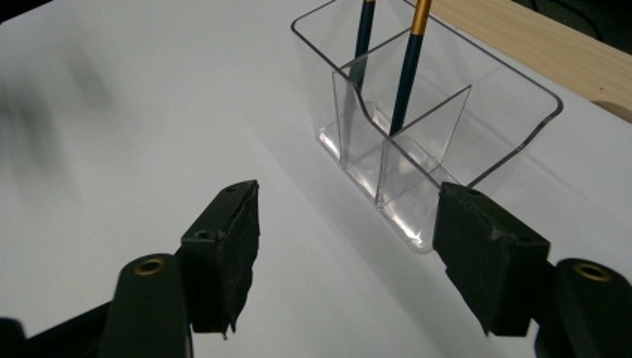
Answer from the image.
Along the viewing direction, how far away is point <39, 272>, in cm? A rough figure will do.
24 centimeters
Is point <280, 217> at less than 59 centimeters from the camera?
yes
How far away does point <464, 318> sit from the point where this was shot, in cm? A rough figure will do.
19 centimeters
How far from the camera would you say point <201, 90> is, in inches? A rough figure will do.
12 inches
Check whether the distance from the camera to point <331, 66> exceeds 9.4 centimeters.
yes
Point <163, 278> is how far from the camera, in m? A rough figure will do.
0.06 meters
